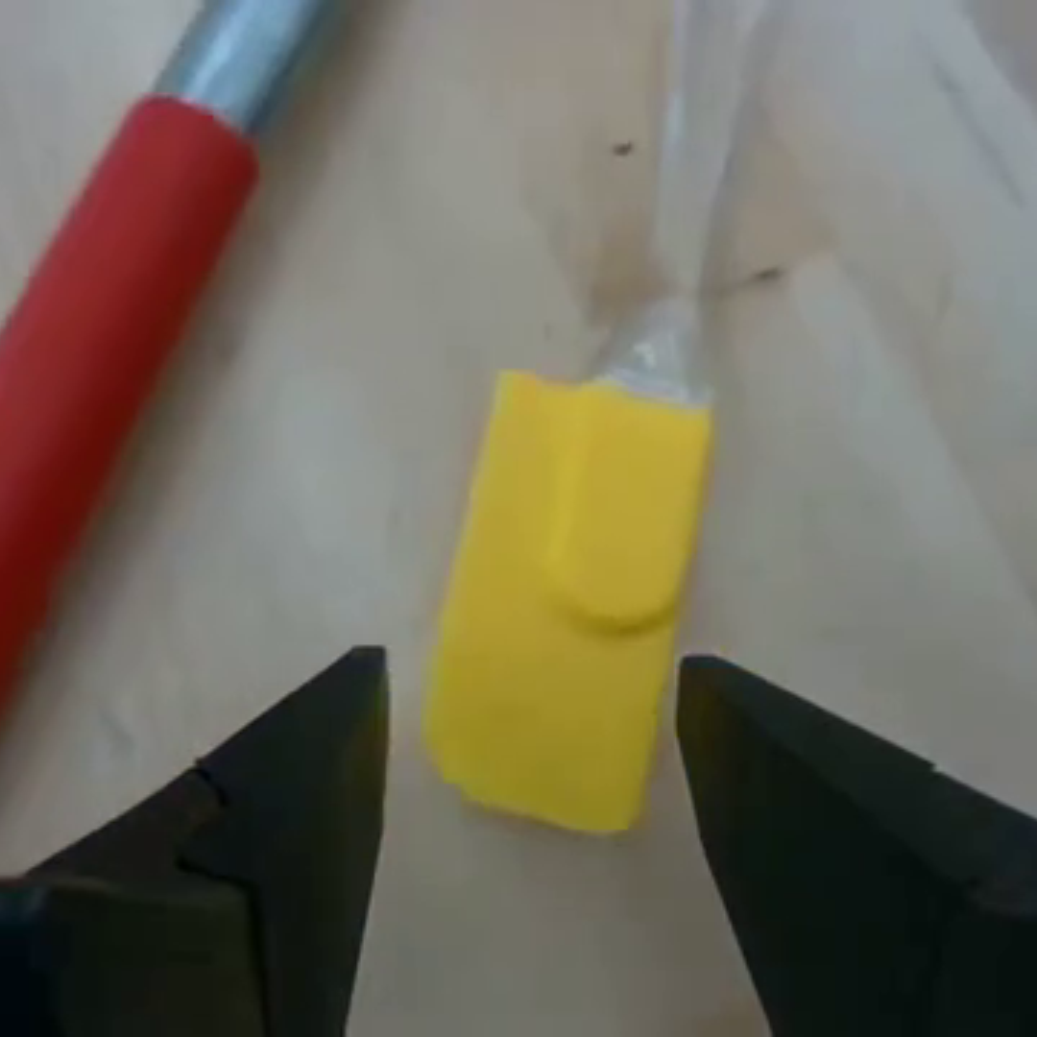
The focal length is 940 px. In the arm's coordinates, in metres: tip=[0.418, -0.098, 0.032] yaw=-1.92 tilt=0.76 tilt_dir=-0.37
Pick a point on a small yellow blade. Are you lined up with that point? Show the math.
Small yellow blade: pixel (580, 528)
Spot straight below the gripper: (526, 716)
Offset right in the picture ≈ 0.008 m
Offset up in the picture ≈ 0.026 m
Picture right, in the arm's axes = (cos(yaw), sin(yaw)) = (cos(-1.92), sin(-1.92)) = (-0.342, -0.940)
Picture up, in the arm's axes = (-sin(yaw), cos(yaw)) = (0.940, -0.342)
Move = offset right × picture right + offset up × picture up = 0.008 × (-0.342, -0.940) + 0.026 × (0.940, -0.342) = (0.022, -0.016) m
New position = tip + move = (0.418, -0.098) + (0.022, -0.016) = (0.440, -0.114) m
Distance to move = √(0.022² + (-0.016)²) = 0.027 m
Lined up (within 0.02 m)? 0.027 ≥ 0.02, so no
